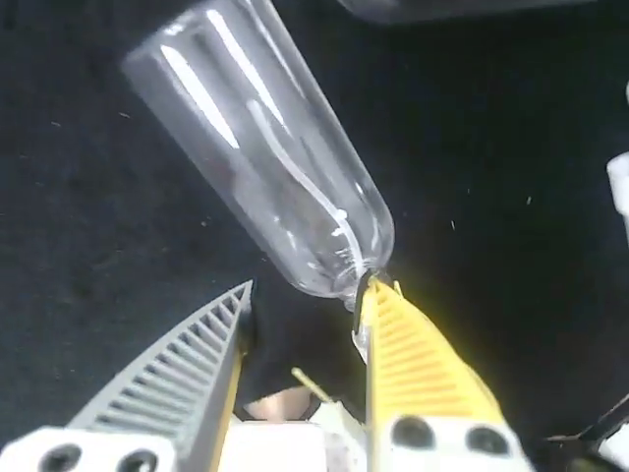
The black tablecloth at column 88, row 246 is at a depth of 18 cm.
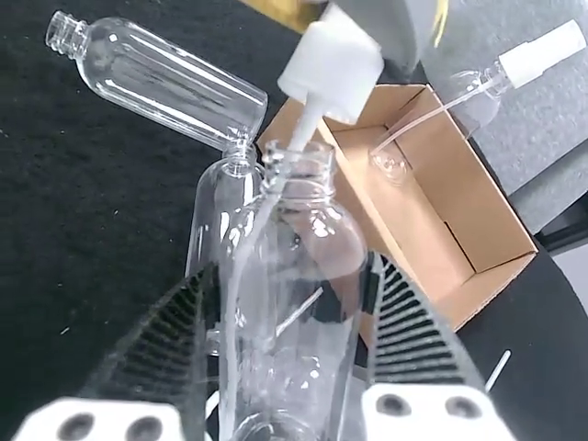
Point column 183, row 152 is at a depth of 24 cm.
